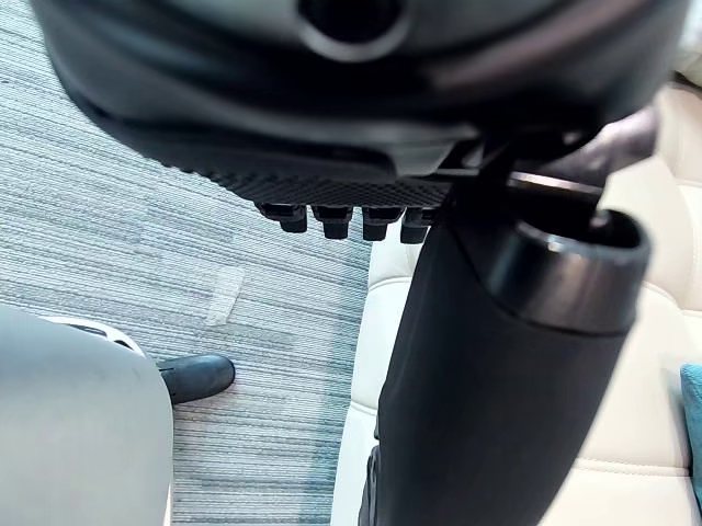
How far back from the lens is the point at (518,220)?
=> Close to 4.5 cm.
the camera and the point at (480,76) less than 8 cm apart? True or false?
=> true
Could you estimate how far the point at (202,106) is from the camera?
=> The camera is 4.3 cm from the point at (202,106).
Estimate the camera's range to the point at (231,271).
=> Looks like 60.7 cm.
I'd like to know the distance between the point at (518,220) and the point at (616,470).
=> Straight line: 44.9 cm.
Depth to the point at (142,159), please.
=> Around 56.6 cm.
